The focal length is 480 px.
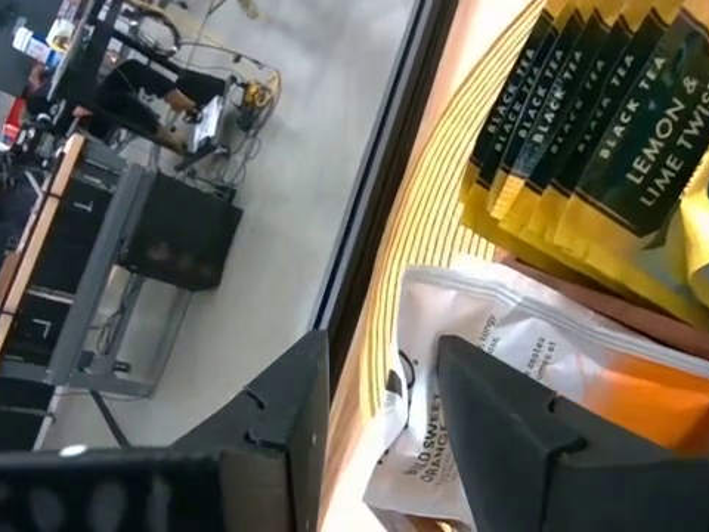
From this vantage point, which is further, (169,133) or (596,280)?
(169,133)

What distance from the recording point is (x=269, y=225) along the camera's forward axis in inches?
86.61

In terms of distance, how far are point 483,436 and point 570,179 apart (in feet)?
0.224

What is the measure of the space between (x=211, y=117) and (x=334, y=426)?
279.5 cm

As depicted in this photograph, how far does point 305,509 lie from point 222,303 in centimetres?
231.0

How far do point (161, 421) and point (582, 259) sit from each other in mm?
2628

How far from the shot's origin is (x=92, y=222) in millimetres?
2282

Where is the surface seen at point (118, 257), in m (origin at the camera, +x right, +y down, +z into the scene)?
(-1.095, -0.038, 2.190)

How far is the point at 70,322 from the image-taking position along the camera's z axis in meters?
2.200

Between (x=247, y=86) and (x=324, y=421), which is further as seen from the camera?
(x=247, y=86)

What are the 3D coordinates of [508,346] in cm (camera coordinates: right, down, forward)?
(3.6, 1.9, 11.4)

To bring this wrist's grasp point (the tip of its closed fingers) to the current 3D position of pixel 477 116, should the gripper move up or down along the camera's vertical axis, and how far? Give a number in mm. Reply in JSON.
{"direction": "up", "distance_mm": 97}

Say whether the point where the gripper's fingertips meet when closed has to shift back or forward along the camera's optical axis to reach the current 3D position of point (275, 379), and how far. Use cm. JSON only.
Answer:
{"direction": "back", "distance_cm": 3.0}

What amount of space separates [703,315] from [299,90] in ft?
8.098

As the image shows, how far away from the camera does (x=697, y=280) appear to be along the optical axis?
11.1 centimetres

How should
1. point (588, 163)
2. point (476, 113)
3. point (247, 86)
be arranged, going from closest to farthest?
point (588, 163)
point (476, 113)
point (247, 86)

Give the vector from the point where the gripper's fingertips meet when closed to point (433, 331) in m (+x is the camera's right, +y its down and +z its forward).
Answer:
(0.011, -0.005, 0.004)

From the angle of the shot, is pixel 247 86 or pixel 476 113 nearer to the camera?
pixel 476 113

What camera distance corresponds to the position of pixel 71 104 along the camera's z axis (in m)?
2.257

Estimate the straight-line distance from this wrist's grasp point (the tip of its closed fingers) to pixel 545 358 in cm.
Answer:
3.8

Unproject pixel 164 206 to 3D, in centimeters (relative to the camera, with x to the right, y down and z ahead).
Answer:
(-88.6, -27.9, 220.8)

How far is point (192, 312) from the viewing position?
8.264ft

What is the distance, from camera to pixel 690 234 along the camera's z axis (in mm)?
104

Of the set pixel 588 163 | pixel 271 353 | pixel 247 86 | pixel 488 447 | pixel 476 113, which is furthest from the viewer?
pixel 247 86

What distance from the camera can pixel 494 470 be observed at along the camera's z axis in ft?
0.248

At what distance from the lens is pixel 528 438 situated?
0.212ft

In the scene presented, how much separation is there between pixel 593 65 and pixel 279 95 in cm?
264.1
